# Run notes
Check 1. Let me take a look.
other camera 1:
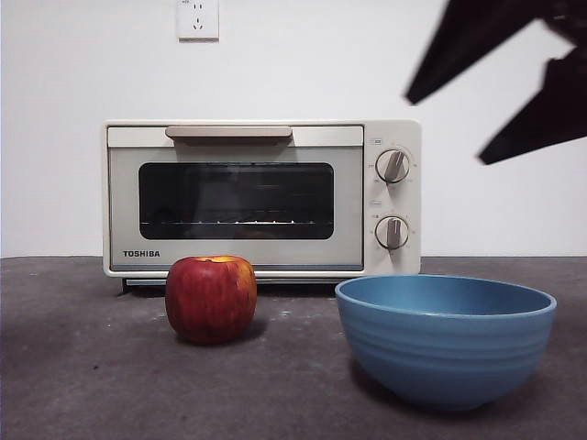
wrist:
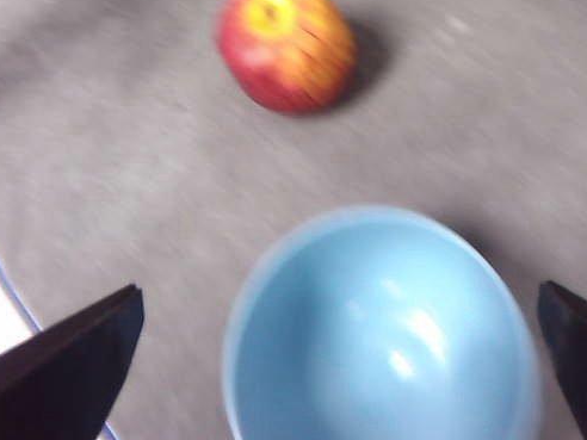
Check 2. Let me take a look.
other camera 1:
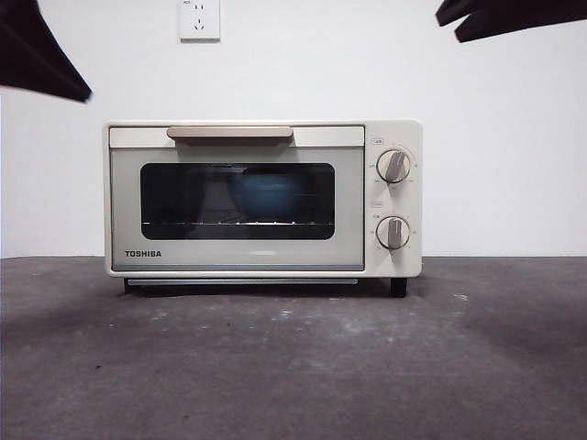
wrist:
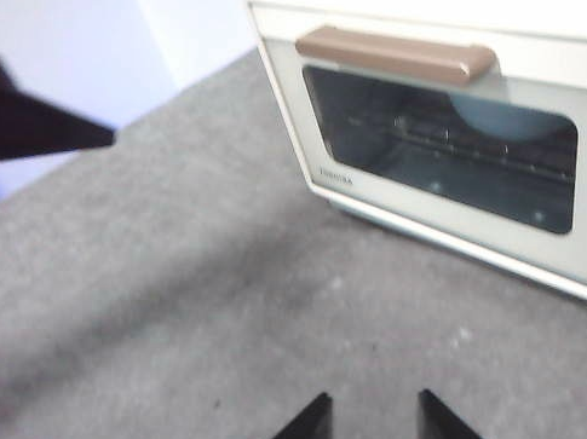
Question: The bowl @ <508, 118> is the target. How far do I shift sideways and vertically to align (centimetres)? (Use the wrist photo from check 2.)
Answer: Jog 8.0 cm right and 4.4 cm up.

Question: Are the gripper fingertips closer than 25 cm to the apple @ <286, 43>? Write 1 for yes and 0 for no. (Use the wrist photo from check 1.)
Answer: 1

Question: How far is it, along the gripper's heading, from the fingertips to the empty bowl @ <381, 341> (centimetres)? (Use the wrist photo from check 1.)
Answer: 11.0 cm along the approach axis.

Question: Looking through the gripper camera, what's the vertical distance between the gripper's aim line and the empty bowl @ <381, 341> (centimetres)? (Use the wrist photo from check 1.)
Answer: The empty bowl @ <381, 341> is 10.0 cm down.

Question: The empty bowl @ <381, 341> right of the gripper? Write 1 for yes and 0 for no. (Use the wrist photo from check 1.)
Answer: 1

